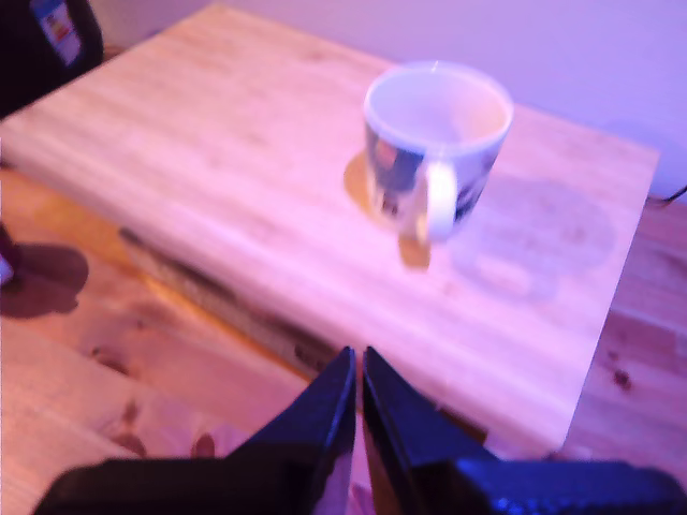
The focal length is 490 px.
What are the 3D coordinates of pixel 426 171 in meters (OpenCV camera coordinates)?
(0.041, -0.046, 0.260)

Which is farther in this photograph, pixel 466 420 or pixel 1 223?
pixel 1 223

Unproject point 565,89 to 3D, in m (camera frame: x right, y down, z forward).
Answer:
(0.227, -0.178, 0.518)

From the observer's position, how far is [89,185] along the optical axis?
36.1 centimetres

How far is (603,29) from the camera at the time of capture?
0.461 meters

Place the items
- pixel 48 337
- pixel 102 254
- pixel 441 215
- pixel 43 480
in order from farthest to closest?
1. pixel 102 254
2. pixel 48 337
3. pixel 43 480
4. pixel 441 215

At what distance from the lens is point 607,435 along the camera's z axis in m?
0.386

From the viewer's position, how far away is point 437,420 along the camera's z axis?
0.091m

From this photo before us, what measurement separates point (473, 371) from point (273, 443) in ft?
0.681

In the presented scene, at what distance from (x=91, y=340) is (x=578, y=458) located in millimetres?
413

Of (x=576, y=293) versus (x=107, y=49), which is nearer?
(x=576, y=293)

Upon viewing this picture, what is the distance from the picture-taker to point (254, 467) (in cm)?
5.7

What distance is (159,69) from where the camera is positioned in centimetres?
46.3

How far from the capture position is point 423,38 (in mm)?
547

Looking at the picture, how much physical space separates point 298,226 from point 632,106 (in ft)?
1.266

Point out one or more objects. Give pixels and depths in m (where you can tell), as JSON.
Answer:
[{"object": "blue coffee cup", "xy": [435, 144]}, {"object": "shelf", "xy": [267, 204], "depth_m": 0.352}]

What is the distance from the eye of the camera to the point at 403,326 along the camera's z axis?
0.289m

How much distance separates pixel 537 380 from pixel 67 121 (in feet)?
1.334
